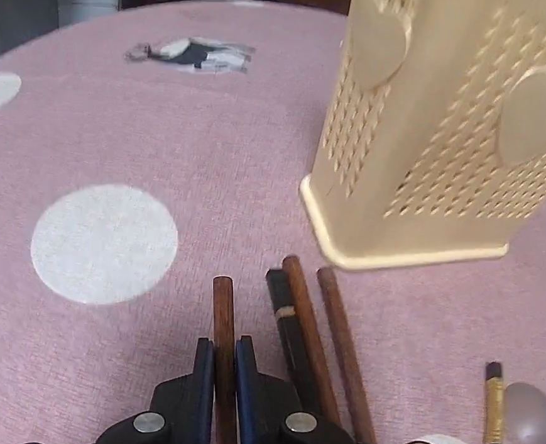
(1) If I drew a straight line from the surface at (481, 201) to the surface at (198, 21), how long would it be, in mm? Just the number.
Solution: 329
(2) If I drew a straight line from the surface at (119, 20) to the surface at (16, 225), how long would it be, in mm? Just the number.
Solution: 285
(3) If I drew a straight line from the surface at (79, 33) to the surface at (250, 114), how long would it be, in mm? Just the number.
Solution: 216
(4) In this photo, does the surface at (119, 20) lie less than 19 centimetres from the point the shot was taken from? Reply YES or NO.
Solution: NO
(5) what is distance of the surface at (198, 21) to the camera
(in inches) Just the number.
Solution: 14
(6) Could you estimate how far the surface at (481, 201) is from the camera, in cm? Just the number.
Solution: 16
